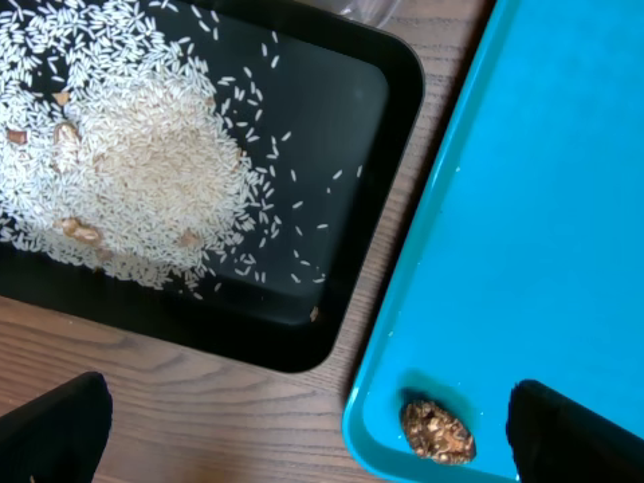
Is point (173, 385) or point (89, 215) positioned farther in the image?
point (173, 385)

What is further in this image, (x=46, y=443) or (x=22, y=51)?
(x=22, y=51)

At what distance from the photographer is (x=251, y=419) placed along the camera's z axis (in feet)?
1.01

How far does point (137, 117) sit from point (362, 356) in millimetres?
203

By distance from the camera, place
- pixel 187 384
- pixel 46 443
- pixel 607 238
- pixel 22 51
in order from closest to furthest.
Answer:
1. pixel 46 443
2. pixel 22 51
3. pixel 607 238
4. pixel 187 384

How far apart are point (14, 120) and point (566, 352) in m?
0.37

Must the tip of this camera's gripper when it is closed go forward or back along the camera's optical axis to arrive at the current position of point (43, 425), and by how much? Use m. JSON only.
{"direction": "back", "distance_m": 0.024}

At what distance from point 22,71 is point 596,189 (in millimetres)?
334

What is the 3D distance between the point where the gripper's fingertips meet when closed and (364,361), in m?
0.19

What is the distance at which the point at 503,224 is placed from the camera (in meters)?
0.27

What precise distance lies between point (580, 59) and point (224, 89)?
195 millimetres

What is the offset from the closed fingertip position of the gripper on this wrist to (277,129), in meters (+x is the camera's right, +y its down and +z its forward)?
(-0.022, -0.097, 0.150)

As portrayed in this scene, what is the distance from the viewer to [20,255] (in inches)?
10.30

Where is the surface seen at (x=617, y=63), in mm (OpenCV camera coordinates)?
(161, -97, 239)

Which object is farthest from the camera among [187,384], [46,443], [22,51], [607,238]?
[187,384]

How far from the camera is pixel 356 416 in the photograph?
0.977 ft

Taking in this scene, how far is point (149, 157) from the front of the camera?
0.25 meters

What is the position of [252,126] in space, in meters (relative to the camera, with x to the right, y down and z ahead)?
(-0.039, -0.064, 0.244)

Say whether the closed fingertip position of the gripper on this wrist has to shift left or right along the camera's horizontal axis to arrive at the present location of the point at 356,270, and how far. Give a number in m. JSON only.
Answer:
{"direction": "right", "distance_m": 0.022}

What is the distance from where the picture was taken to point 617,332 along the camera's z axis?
288mm

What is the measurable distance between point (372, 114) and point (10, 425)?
21.8 cm

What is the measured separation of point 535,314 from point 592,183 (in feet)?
0.29

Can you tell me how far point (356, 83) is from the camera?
239 mm

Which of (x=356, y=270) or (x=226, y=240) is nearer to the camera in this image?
(x=356, y=270)

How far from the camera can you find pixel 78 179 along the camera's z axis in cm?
24.9

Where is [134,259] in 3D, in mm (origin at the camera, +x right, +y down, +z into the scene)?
(-116, 11, 266)

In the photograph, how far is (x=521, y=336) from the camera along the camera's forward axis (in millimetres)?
288
